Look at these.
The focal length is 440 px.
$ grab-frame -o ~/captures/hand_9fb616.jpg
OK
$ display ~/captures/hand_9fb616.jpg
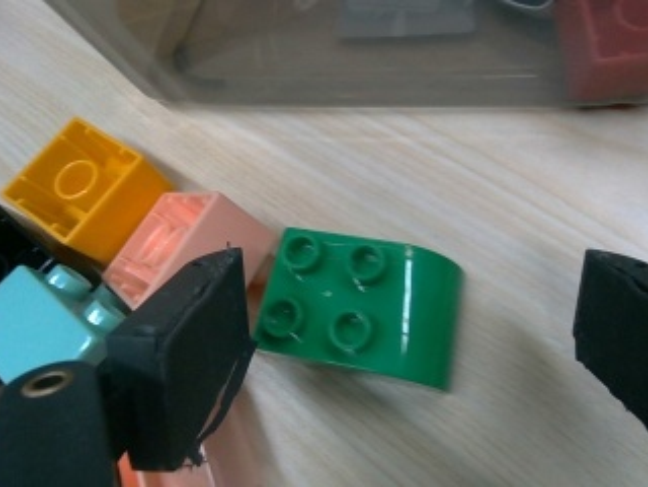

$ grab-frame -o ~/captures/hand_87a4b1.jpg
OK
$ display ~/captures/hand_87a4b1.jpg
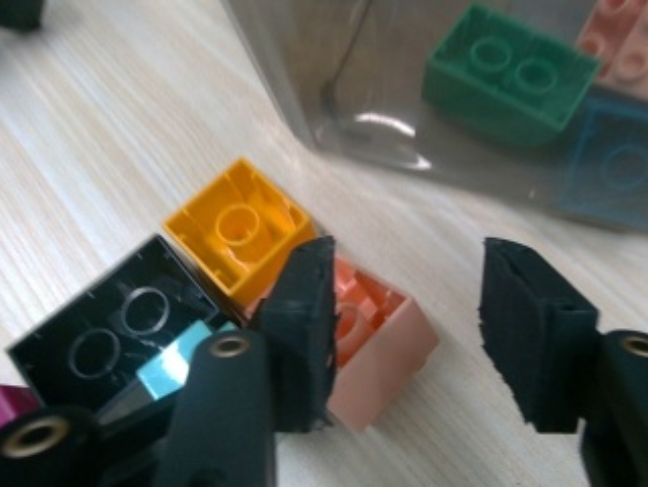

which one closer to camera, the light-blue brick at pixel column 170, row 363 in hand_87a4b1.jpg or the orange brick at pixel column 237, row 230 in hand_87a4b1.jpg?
The light-blue brick.
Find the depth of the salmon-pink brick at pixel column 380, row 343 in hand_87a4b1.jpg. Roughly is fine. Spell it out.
Ten centimetres.
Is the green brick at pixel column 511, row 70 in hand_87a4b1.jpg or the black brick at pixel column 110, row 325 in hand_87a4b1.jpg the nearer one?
The black brick.
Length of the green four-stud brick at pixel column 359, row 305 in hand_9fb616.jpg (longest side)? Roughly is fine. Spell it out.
Five centimetres.
